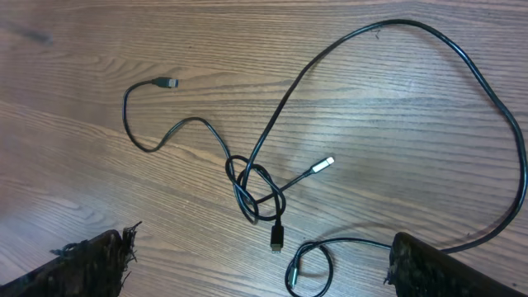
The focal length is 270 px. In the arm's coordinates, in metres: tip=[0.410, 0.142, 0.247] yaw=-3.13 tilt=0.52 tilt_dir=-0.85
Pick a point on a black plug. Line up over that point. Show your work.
Black plug: pixel (162, 82)
Spot straight below the gripper: (333, 167)
Error right in the picture ≈ -0.265 m
Error up in the picture ≈ 0.122 m
Picture right, in the arm's axes = (cos(yaw), sin(yaw)) = (cos(-3.13), sin(-3.13)) = (-1.000, -0.012)
Picture up, in the arm's axes = (-sin(yaw), cos(yaw)) = (0.012, -1.000)
Move = error right × picture right + error up × picture up = -0.265 × (-1.000, -0.012) + 0.122 × (0.012, -1.000) = (0.266, -0.119) m
New position = tip + move = (0.410, 0.142) + (0.266, -0.119) = (0.676, 0.023) m
Distance to move = √(0.266² + (-0.119)²) = 0.291 m
Lined up before the move (within 0.02 m)? 0.291 ≥ 0.02, so no
